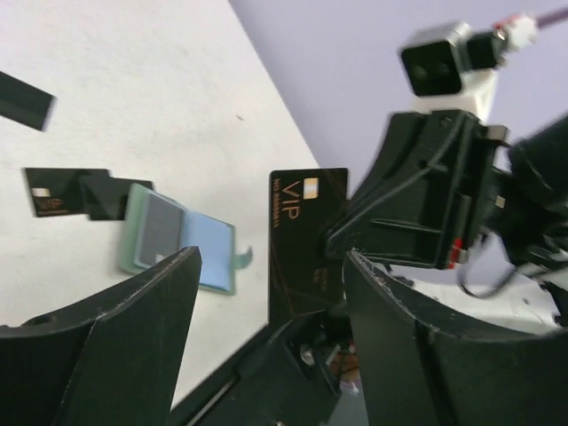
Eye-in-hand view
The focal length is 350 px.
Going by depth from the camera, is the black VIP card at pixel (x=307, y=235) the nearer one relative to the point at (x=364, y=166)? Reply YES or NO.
YES

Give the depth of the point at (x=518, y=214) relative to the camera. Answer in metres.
0.269

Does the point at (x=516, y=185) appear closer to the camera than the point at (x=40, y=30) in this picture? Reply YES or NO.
YES

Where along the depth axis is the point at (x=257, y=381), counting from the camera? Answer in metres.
0.431

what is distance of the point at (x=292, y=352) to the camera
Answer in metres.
0.489

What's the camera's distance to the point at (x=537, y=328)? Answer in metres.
0.425

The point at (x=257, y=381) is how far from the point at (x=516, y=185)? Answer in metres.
0.352

